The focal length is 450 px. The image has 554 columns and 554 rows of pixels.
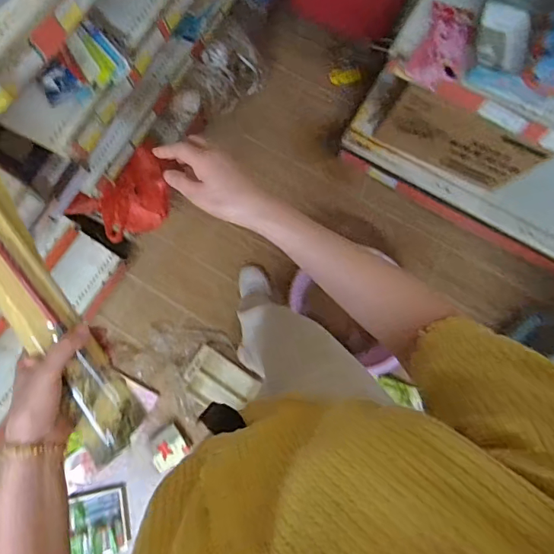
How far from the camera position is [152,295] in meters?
1.42

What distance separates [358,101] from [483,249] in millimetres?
626

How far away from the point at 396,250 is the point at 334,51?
0.72m

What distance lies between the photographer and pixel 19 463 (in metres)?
0.38

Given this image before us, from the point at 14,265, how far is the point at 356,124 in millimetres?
1212

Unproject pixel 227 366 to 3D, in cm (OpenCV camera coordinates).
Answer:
(-15.5, 24.6, 138.1)

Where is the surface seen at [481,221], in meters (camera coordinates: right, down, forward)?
(0.620, -0.189, 1.464)

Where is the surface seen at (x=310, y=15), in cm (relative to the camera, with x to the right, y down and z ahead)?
(11.8, -90.8, 145.2)

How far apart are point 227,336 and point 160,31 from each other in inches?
35.03

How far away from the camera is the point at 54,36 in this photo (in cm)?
55.7

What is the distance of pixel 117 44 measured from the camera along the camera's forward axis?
2.463ft

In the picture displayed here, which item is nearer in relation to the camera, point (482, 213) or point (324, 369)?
point (324, 369)

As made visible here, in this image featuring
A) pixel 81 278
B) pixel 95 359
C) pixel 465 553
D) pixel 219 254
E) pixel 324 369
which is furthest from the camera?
pixel 219 254

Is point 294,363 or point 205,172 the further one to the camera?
point 294,363

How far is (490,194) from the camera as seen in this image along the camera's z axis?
140.7 centimetres

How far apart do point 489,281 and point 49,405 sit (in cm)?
141.6

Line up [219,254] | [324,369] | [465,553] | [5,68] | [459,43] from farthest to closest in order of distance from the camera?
[219,254] > [459,43] > [324,369] > [5,68] > [465,553]

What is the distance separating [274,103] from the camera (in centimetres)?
157.1

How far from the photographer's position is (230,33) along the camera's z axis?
1.25m

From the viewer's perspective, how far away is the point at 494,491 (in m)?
0.26

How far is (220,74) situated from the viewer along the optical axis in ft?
4.24

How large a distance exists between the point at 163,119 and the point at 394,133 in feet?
2.29

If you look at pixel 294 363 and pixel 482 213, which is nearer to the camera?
pixel 294 363
